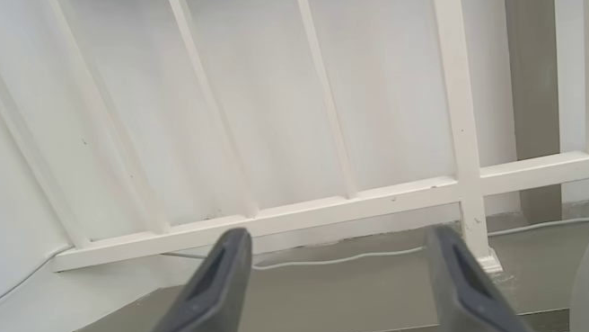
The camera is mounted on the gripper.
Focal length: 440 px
The image puts the spot at pixel [357, 255] at a depth of 93.3 centimeters.
The z-distance from the camera to the spot at pixel [297, 162] is 102.8 centimeters.
A string stretched from the spot at pixel [357, 255] to the spot at pixel [137, 226] would measure 50.0 centimeters.
Measured from the camera, the spot at pixel [446, 184] is 72.0 centimeters away.
From the spot at pixel [53, 30] to the spot at pixel [297, 162] it is 54.8 centimeters.
The distance between the lens and the spot at pixel [277, 238] is 104.7 centimeters.
The camera sees the spot at pixel [53, 30] at a depth of 88.2 centimeters.
From where the picture was taken, the spot at pixel [271, 219] is about 79.6 centimeters away.
